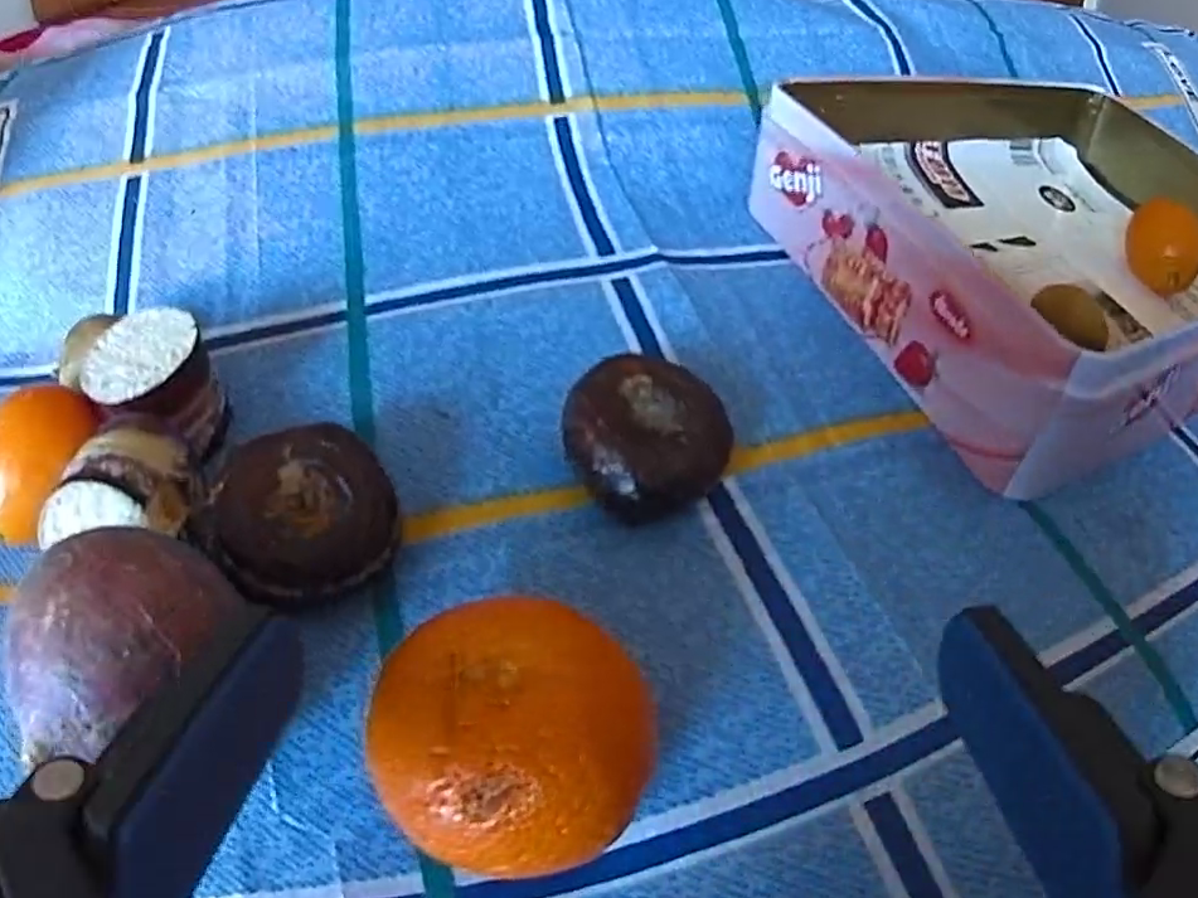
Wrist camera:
object width the dark purple fruit at [650, 438]: 35 millimeters
est. distance the dark purple fruit at [650, 438] to the orange at [510, 718]: 72 millimeters
distant one of the dark purple fruit at [650, 438], the orange at [510, 718]: The dark purple fruit
